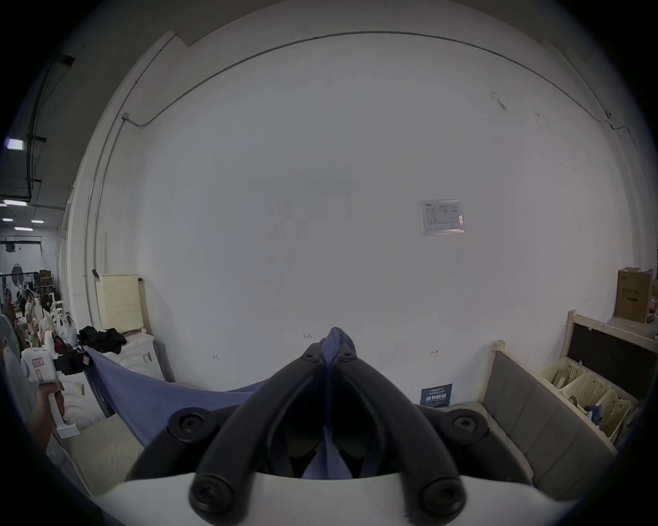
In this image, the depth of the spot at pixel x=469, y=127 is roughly 79.4 cm.
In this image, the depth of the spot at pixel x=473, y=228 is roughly 80.0 cm.
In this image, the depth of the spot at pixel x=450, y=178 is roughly 81.6 cm.
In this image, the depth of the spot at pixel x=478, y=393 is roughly 74.5 cm.
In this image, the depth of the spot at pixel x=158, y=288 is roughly 95.4 cm.
